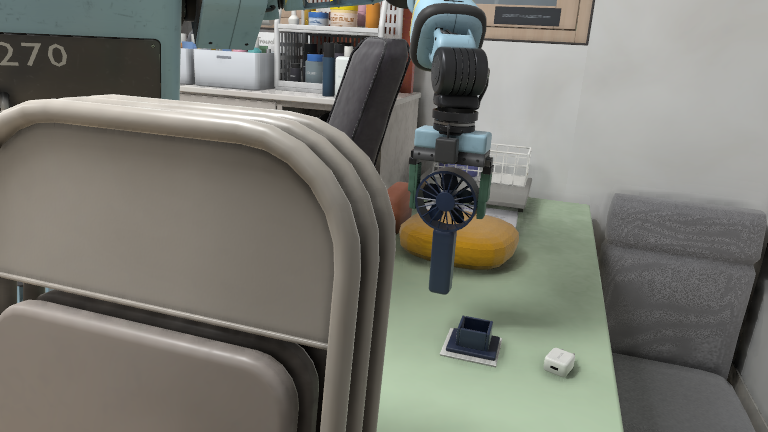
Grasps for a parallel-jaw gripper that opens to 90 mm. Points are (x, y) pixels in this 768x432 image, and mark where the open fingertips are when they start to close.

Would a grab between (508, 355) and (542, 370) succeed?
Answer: No

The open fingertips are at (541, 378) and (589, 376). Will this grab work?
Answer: No

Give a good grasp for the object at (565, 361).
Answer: [[541, 360], [577, 373]]

